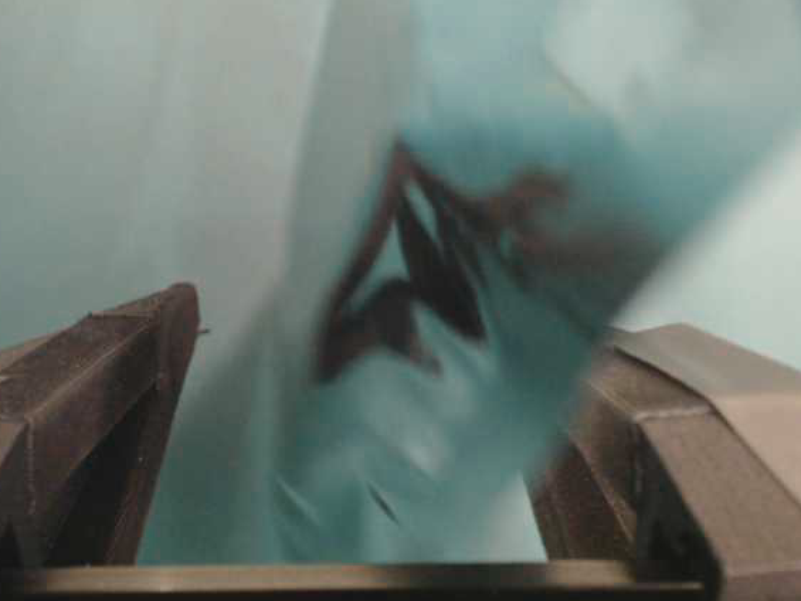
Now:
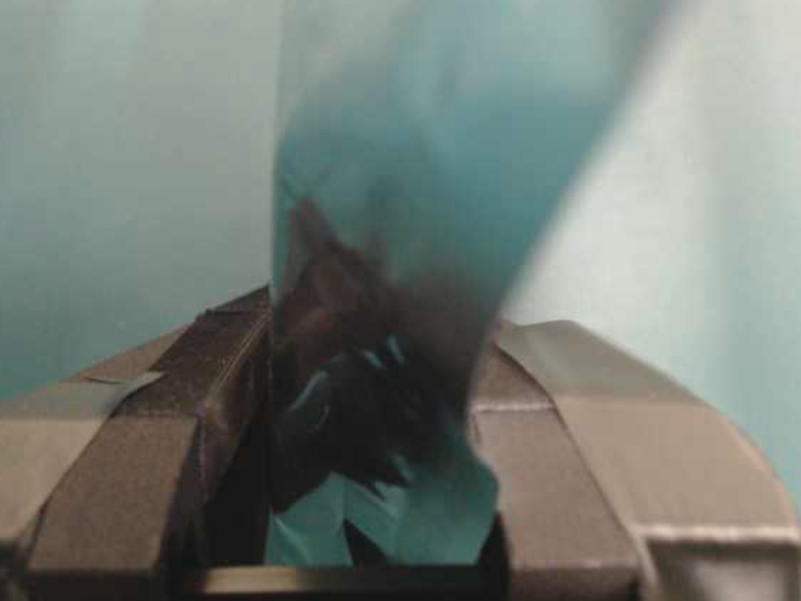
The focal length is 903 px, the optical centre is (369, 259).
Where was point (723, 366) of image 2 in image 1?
hidden
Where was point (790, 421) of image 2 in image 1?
hidden
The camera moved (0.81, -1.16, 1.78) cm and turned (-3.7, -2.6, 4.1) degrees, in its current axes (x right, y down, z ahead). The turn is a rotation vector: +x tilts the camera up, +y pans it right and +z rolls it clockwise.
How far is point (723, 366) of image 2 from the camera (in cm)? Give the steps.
Match in image 1: hidden, so can't triangulate
Depth ≈ 18.7 cm
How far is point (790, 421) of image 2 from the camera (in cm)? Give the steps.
Match in image 1: hidden, so can't triangulate
Depth ≈ 18.3 cm
